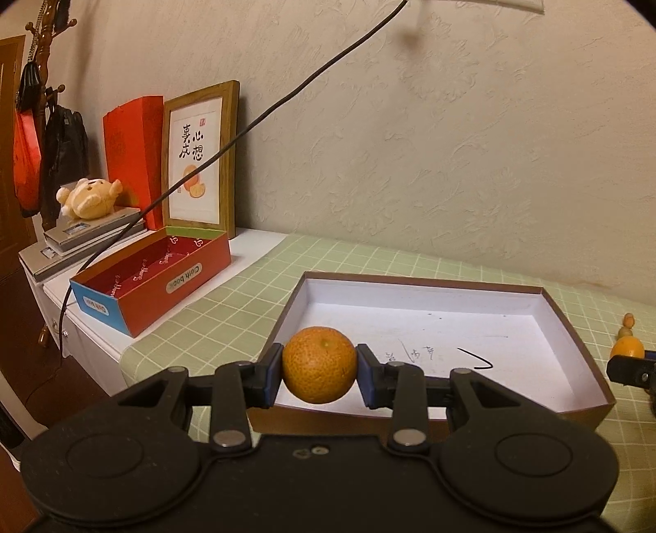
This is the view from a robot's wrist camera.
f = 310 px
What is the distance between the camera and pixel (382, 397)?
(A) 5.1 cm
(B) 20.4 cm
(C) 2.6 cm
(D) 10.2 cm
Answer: (D) 10.2 cm
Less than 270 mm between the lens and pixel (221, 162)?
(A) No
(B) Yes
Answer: (A) No
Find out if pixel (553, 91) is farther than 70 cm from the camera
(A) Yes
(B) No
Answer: (B) No
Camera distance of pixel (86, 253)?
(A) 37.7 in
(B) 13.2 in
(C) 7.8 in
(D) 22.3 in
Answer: (D) 22.3 in
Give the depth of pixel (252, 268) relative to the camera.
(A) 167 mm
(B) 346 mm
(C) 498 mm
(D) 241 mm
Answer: (C) 498 mm
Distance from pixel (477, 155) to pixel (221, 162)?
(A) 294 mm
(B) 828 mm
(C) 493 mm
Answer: (C) 493 mm
